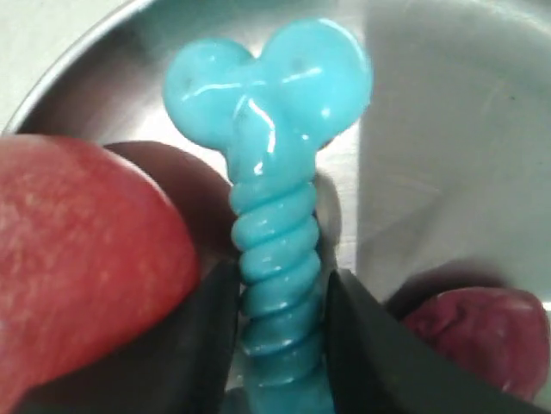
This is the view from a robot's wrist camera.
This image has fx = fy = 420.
Input: closest to cam between the spot at pixel (135, 361) and the spot at pixel (447, 111)? Answer in a sentence.
Output: Between the spot at pixel (135, 361) and the spot at pixel (447, 111), the one closer to the camera is the spot at pixel (135, 361).
Input: Say which is nearer to the lens: the spot at pixel (257, 84) or the spot at pixel (202, 401). Answer in a sentence.
Output: Depth-wise, of the spot at pixel (257, 84) and the spot at pixel (202, 401), the nearer is the spot at pixel (202, 401).
Input: From this vantage point, how far off is the spot at pixel (328, 291)? Answer in a sentence.
Output: The range from the camera to the spot at pixel (328, 291) is 112 millimeters.
Input: What distance is the spot at pixel (65, 19) from the camera at? Answer in a sentence.
Output: The camera sees the spot at pixel (65, 19) at a depth of 133 millimeters.
Input: the depth at the spot at pixel (433, 85)? Answer in a sentence.
Output: The camera's distance to the spot at pixel (433, 85) comes out to 131 millimeters.
